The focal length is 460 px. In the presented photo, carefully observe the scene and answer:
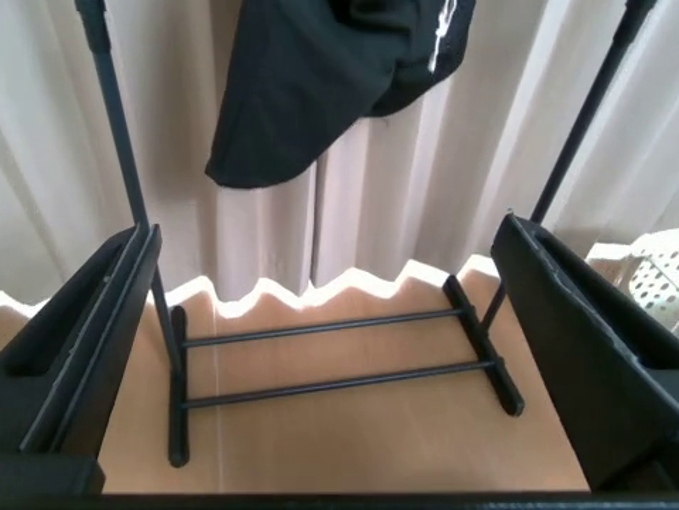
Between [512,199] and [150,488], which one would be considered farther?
[512,199]

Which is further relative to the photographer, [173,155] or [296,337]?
[296,337]

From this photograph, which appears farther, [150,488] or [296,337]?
[296,337]

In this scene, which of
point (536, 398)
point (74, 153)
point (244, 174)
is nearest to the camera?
point (244, 174)

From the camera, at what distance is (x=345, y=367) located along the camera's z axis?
117.3 centimetres

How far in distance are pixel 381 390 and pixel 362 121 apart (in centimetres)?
63.2

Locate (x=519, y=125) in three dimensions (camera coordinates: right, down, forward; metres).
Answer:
(0.408, -0.298, 1.110)

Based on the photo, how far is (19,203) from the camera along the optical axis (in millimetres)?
962

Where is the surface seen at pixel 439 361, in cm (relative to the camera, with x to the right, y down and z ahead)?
(24.9, 27.2, 121.6)

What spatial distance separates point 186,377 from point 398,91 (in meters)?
0.804

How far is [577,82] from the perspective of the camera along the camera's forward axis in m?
1.074

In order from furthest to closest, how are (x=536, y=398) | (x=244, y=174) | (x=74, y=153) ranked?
(x=536, y=398), (x=74, y=153), (x=244, y=174)

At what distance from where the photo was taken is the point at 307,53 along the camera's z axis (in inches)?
19.65

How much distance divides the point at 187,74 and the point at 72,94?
22.3cm

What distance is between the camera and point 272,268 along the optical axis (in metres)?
1.269

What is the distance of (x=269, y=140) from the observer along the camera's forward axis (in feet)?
1.781

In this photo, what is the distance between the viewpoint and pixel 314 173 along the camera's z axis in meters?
1.034

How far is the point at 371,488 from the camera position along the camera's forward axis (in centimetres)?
96.1

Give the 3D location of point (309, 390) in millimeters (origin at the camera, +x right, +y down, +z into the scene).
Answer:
(-77, 324, 1110)

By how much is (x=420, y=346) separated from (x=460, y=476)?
33.2 cm

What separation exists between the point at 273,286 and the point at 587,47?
3.037ft

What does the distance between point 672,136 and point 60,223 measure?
1.498 meters

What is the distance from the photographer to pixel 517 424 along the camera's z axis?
1110mm
